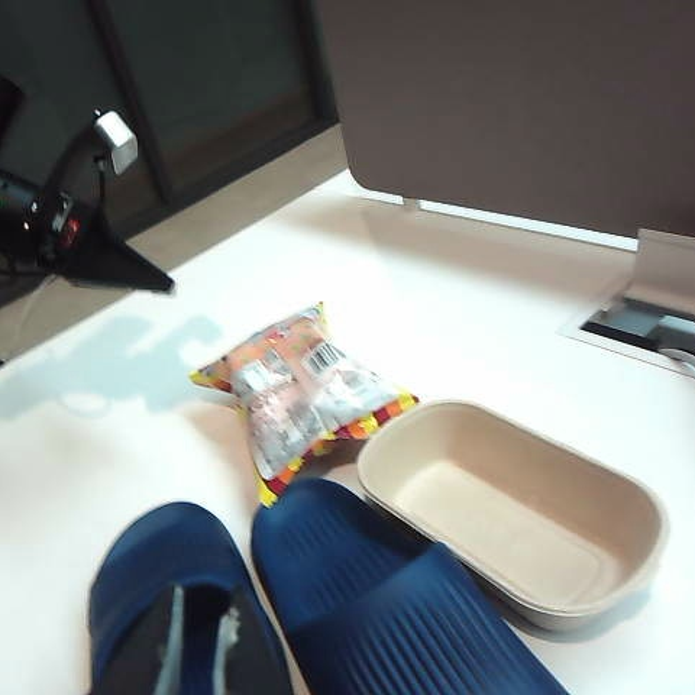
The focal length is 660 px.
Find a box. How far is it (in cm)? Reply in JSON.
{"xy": [516, 508], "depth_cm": 45.4}
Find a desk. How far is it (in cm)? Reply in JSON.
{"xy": [51, 478], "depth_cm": 61.1}
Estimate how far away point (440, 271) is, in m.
0.739
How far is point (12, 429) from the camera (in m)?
0.697
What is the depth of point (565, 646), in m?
0.375
